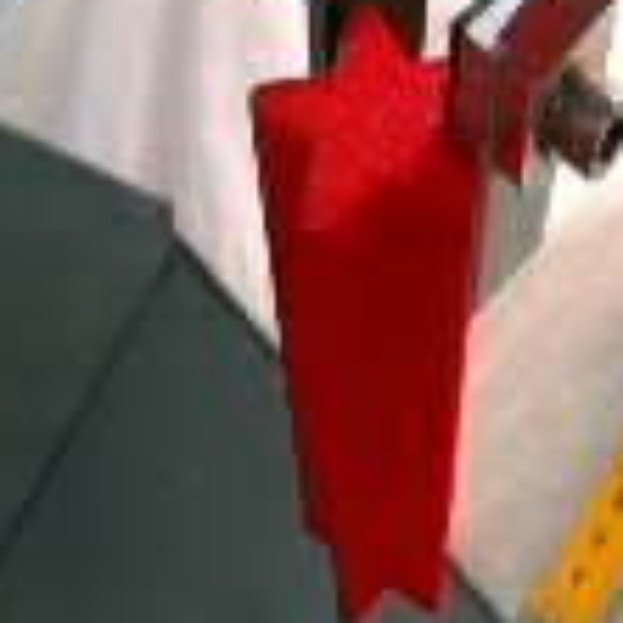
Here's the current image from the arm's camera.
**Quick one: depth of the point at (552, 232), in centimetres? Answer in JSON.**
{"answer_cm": 51.5}

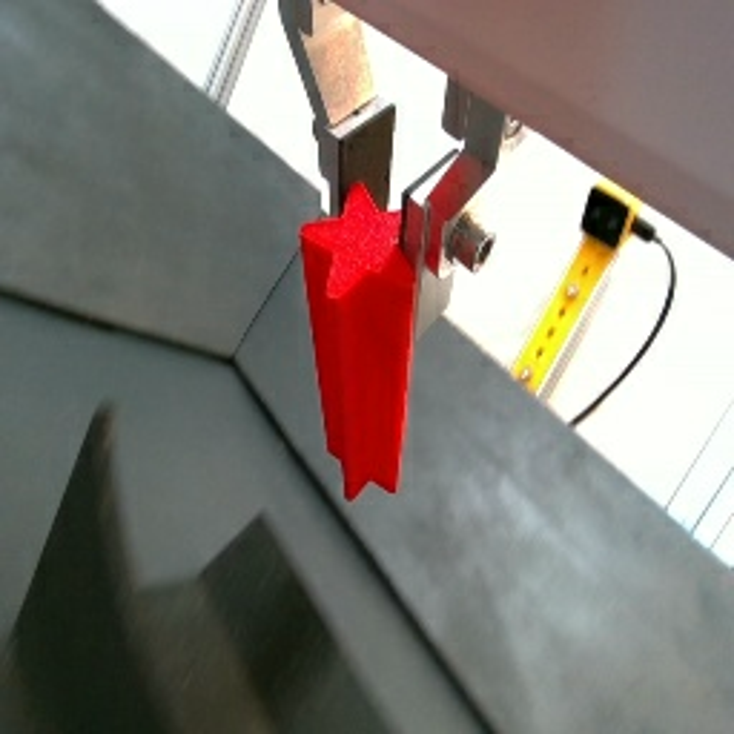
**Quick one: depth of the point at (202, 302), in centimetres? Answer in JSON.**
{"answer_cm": 42.9}

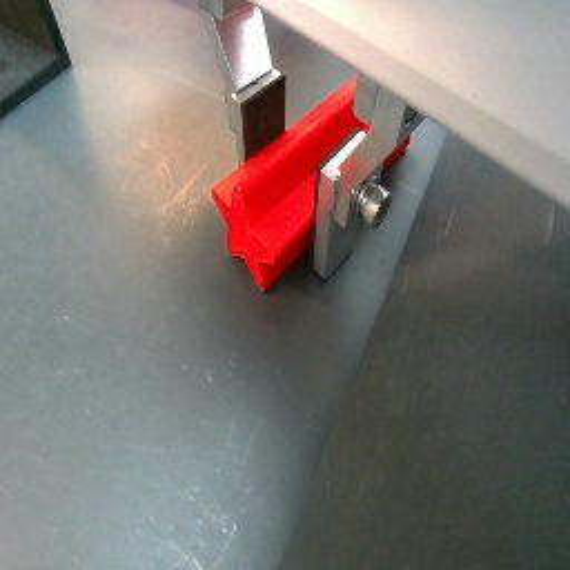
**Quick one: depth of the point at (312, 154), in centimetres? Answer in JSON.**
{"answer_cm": 14.2}

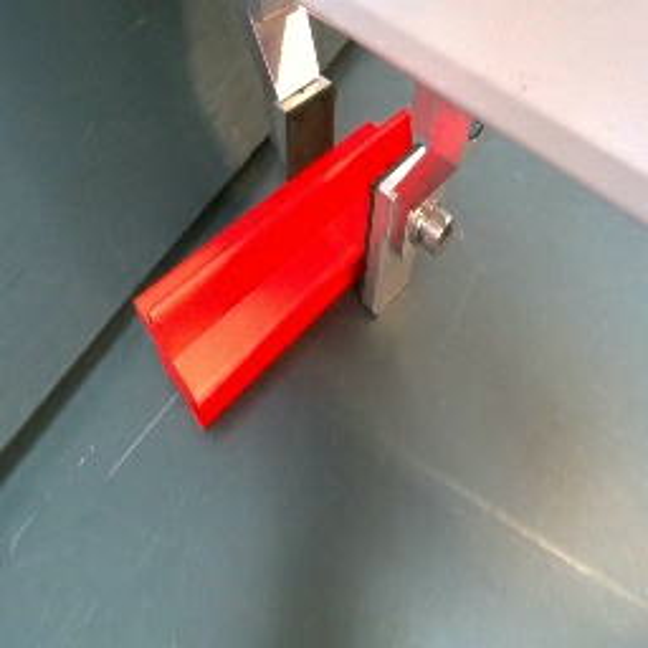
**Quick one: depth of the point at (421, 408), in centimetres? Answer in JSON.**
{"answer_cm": 12.3}

